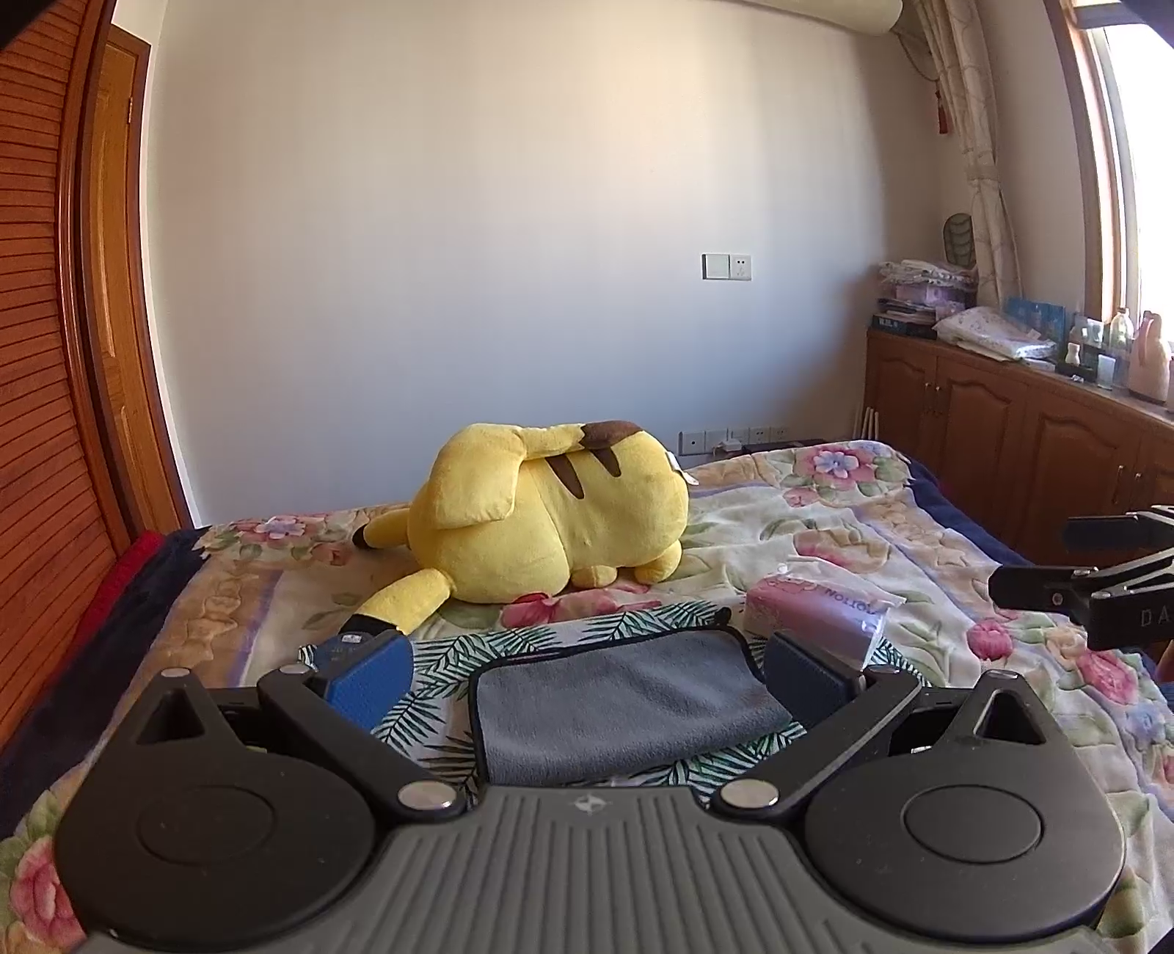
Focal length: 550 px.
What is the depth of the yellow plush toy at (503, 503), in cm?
71.3
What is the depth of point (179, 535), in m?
0.770
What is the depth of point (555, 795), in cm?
6.1
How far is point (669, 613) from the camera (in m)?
0.650
